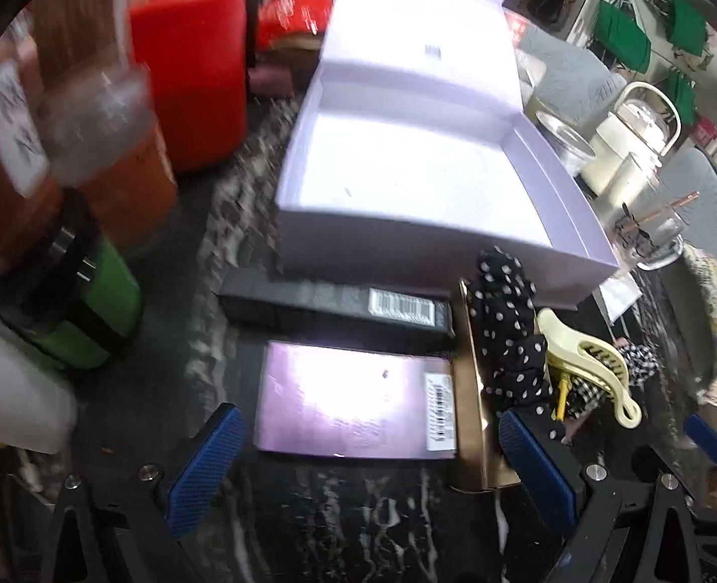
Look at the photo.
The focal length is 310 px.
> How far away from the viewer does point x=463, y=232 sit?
13.9cm
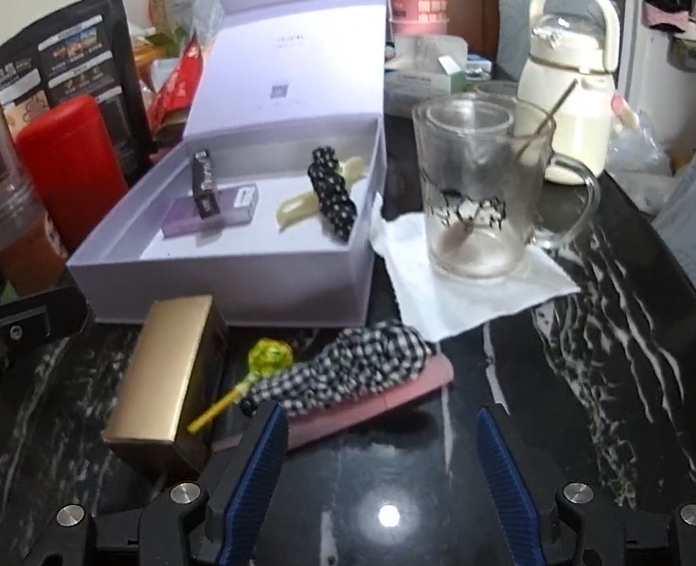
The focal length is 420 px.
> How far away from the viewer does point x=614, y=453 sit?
16.6cm
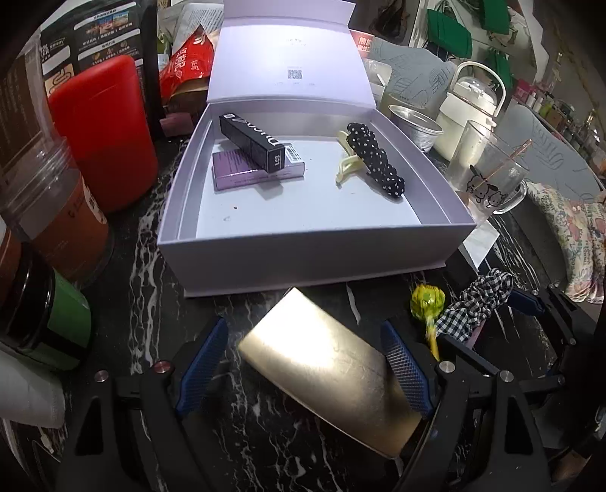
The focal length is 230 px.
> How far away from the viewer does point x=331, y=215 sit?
20.5cm
